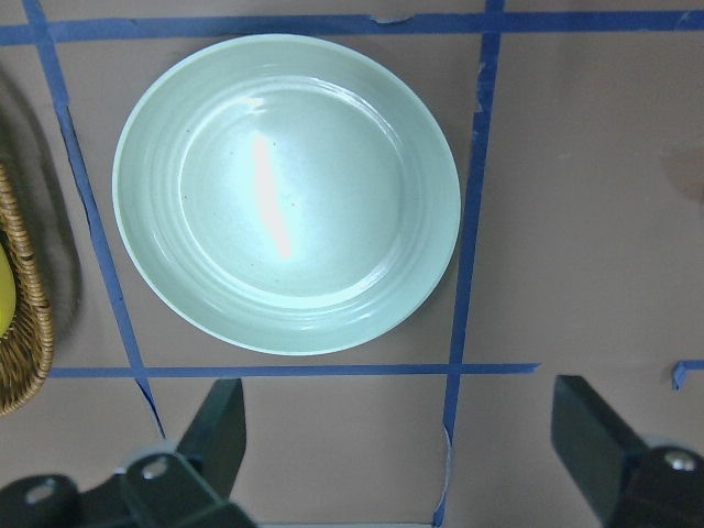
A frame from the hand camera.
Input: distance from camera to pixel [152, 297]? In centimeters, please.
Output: Pixel [152, 297] sits about 35 centimeters away.
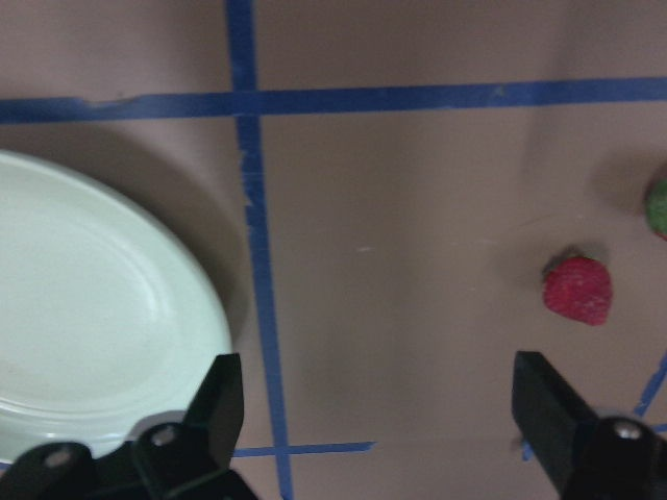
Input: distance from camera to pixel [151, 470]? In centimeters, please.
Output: Pixel [151, 470] sits about 9 centimeters away.
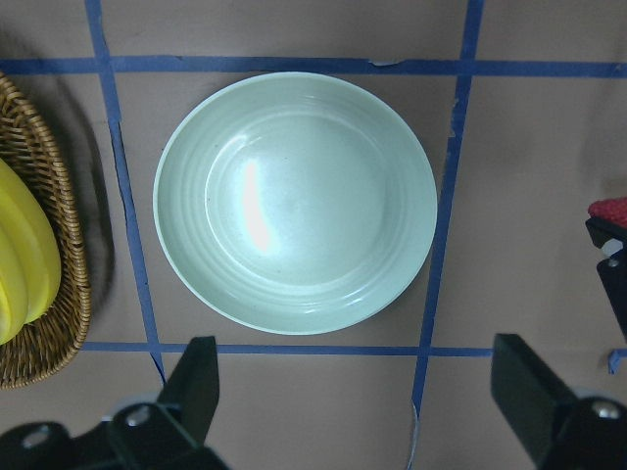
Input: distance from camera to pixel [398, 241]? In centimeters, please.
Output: Pixel [398, 241] sits about 34 centimeters away.
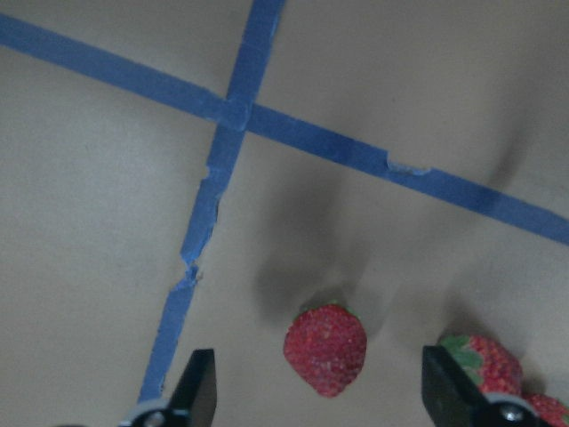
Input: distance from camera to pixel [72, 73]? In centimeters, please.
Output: Pixel [72, 73] sits about 14 centimeters away.
